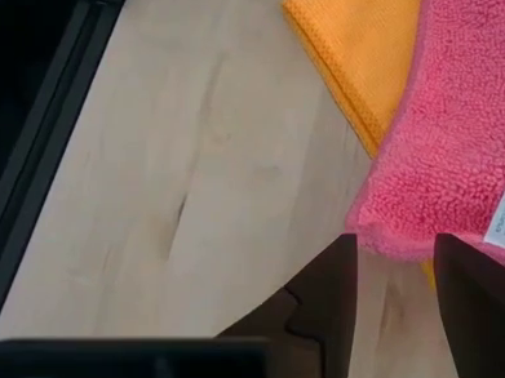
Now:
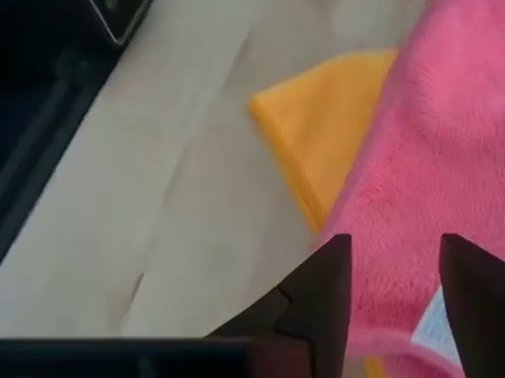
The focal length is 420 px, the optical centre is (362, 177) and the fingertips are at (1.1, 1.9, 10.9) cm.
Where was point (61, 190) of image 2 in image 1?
[92, 122]
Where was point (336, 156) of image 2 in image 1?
[384, 52]
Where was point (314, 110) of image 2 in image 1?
[356, 2]
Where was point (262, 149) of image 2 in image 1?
[301, 52]
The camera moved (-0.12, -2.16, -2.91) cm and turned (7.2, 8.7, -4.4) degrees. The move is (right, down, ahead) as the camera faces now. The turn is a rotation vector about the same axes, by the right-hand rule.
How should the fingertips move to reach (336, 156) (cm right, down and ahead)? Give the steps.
Match in image 1: (384, 52)
Lens distortion: small
Without the rotation = (384, 52) rotated by (-7.2, -8.7, 4.4) degrees = (328, 107)
Shift in y = 107 − 156 = -49 px
Pixels from centre = 107 − 177 = -70 px
Depth = (focal length × move down − pixels from centre × move ahead) / shift = (420 × (-2.16) − (-70) × (-2.91)) / (-49) = (-907.2 − 203.7) / (-49) = -1110.9 / (-49) = 22.7 cm
Right of the camera = (x − centre x) × depth / focal length = (336 − 362) × 22.7 / 420 = -1.4 cm
Down from the camera = (y − centre y) × depth / focal length = (156 − 177) × 22.7 / 420 = -1.1 cm
From the fingertips = (right, down, depth) − fingertips = (-1.4, -1.1, 22.7) − (1.1, 1.9, 10.9) = (-2.5, -3.0, 11.8) cm
Between the fingers? no
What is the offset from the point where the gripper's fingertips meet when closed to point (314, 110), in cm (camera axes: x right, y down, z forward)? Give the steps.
Match in image 1: (356, 2)
Lens distortion: small
Without the rotation = (356, 2) rotated by (-7.2, -8.7, 4.4) degrees = (304, 57)
Shift in y = 57 − 110 = -53 px
Pixels from centre = 57 − 177 = -120 px
Depth = (focal length × move down − pixels from centre × move ahead) / shift = (420 × (-2.16) − (-120) × (-2.91)) / (-53) = (-907.2 − 349.2) / (-53) = -1256.4 / (-53) = 23.7 cm
Right of the camera = (x − centre x) × depth / focal length = (314 − 362) × 23.7 / 420 = -2.7 cm
Down from the camera = (y − centre y) × depth / focal length = (110 − 177) × 23.7 / 420 = -3.8 cm
From the fingertips = (right, down, depth) − fingertips = (-2.7, -3.8, 23.7) − (1.1, 1.9, 10.9) = (-3.8, -5.7, 12.8) cm
Between the fingers? no
